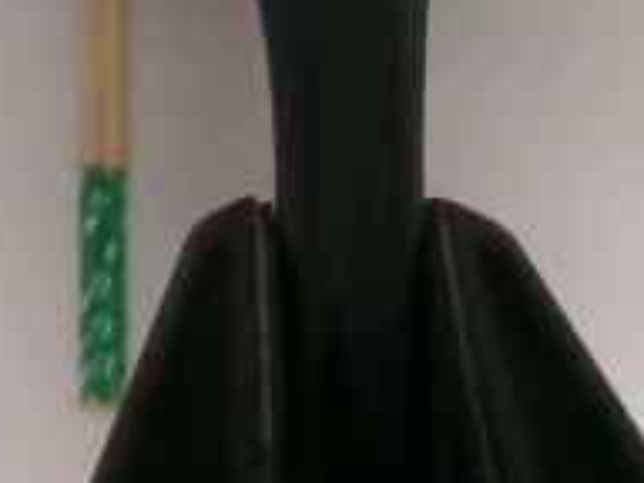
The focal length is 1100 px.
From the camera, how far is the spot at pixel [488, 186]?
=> roughly 337 millimetres
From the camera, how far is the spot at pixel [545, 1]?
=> roughly 334 millimetres
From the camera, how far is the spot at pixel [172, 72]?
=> roughly 337 millimetres
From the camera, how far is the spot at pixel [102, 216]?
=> roughly 336 millimetres
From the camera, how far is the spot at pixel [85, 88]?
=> roughly 334 millimetres
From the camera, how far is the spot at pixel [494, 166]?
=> roughly 338 millimetres
